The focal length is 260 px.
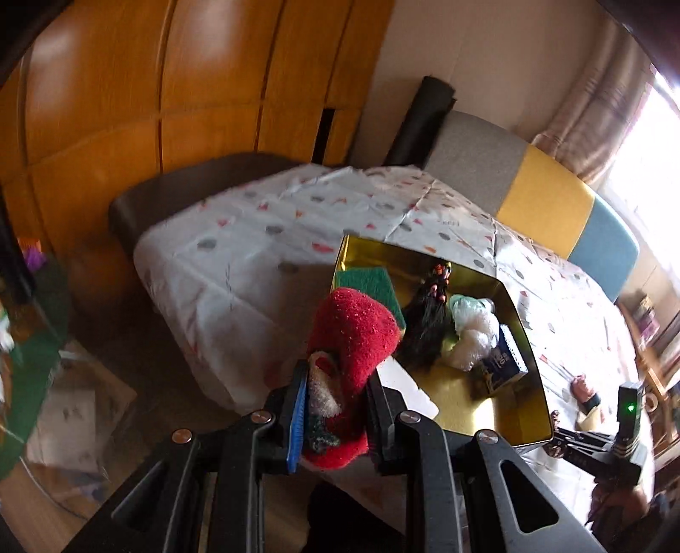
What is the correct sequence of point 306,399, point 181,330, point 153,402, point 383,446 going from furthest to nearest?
point 153,402, point 181,330, point 306,399, point 383,446

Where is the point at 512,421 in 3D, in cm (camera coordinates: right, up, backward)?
(22.1, -17.8, -24.1)

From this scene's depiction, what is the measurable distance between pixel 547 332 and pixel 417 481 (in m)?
0.544

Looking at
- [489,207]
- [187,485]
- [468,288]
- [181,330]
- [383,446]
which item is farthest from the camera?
[489,207]

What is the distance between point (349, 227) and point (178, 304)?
32.4 centimetres

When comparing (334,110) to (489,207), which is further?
(334,110)

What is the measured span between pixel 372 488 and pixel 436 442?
196mm

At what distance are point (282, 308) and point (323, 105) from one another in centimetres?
109.0

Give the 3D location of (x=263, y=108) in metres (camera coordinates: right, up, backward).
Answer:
(-0.266, 0.610, -0.770)

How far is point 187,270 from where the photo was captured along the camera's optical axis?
31.7 centimetres

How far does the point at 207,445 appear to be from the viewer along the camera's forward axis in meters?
0.059

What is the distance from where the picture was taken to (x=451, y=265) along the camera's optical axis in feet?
1.253

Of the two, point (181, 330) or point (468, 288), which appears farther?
point (468, 288)

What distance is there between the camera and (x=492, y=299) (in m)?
0.383

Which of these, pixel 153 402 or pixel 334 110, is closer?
pixel 153 402

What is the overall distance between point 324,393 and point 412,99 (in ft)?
4.933

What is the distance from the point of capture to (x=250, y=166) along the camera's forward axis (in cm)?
64.8

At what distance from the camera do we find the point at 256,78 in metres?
0.657

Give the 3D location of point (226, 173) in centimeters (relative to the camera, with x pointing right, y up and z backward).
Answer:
(-28.7, 27.0, -59.3)

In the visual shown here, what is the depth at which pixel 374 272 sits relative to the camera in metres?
0.336

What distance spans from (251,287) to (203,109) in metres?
0.645

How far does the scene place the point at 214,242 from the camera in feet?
1.219

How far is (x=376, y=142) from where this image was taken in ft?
4.502
